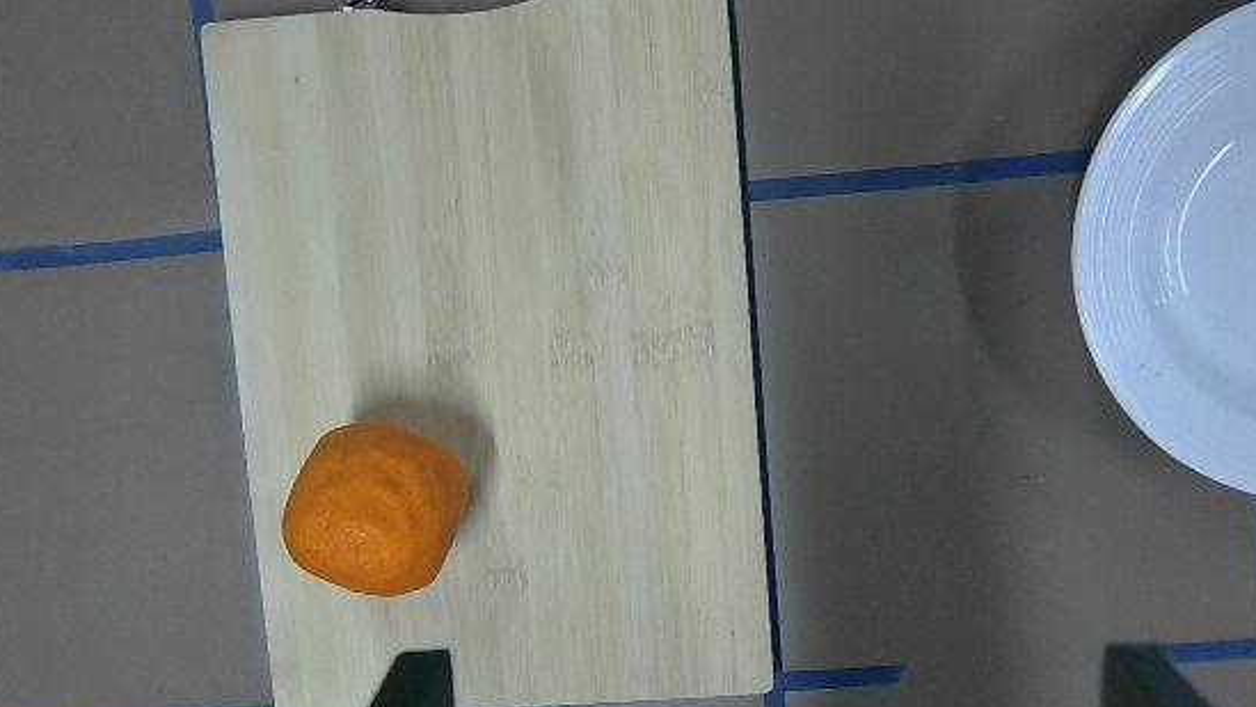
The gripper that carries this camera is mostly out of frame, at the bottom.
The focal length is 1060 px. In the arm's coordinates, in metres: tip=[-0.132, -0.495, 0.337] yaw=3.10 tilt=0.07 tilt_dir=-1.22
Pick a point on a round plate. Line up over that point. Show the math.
Round plate: at (1241, 257)
Going straight down, the gripper lands at: (737, 381)
Gap right in the image ~ 0.233 m
Gap up in the image ~ 0.053 m
Image right, in the arm's axes = (cos(yaw), sin(yaw)) = (cos(3.10), sin(3.10)) = (-0.999, 0.042)
Image up, in the arm's axes = (-sin(yaw), cos(yaw)) = (-0.042, -0.999)
Move = gap right * image right + gap up * image up = 0.233 * (-0.999, 0.042) + 0.053 * (-0.042, -0.999) = (-0.235, -0.043) m
Target = tip + move = (-0.132, -0.495) + (-0.235, -0.043) = (-0.367, -0.538) m
Distance to move = sqrt((-0.235)**2 + (-0.043)**2) = 0.239 m
Already lined up (within 0.02 m)? 0.239 >= 0.02, so no
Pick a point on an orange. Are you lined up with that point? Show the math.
Orange: at (376, 497)
Going straight down, the gripper lands at: (737, 381)
Gap right in the image ~ -0.149 m
Gap up in the image ~ -0.035 m
Image right, in the arm's axes = (cos(yaw), sin(yaw)) = (cos(3.10), sin(3.10)) = (-0.999, 0.042)
Image up, in the arm's axes = (-sin(yaw), cos(yaw)) = (-0.042, -0.999)
Move = gap right * image right + gap up * image up = -0.149 * (-0.999, 0.042) + (-0.035) * (-0.042, -0.999) = (0.150, 0.029) m
Target = tip + move = (-0.132, -0.495) + (0.150, 0.029) = (0.018, -0.466) m
Distance to move = sqrt(0.150**2 + 0.029**2) = 0.153 m
Lined up (within 0.02 m)? 0.153 >= 0.02, so no
